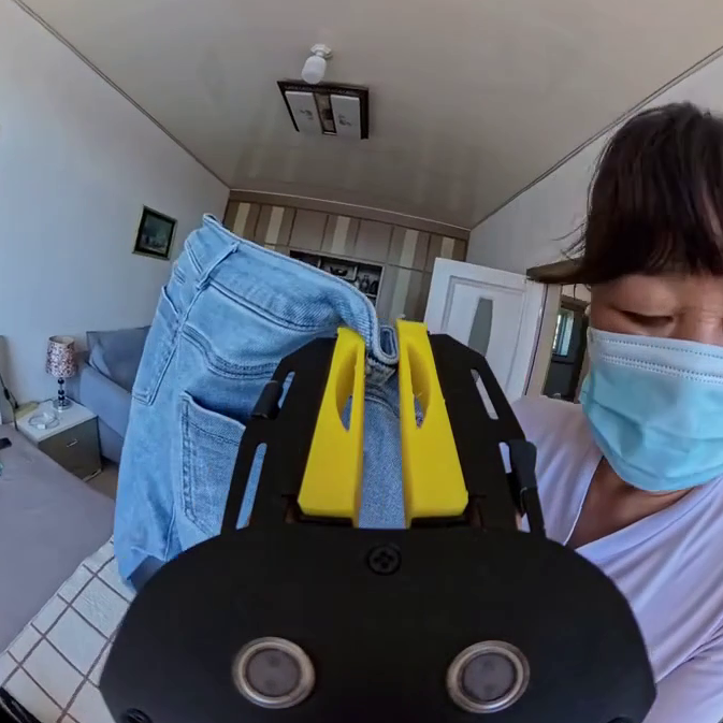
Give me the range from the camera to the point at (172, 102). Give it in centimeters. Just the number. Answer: 186.0
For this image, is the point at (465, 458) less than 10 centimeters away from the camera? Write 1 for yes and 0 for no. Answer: 1
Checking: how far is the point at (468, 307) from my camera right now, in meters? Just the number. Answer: 2.563
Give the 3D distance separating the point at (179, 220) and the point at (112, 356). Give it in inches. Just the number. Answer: 78.7
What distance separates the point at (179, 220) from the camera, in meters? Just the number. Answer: 3.234
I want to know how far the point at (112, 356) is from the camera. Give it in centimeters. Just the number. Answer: 231.9
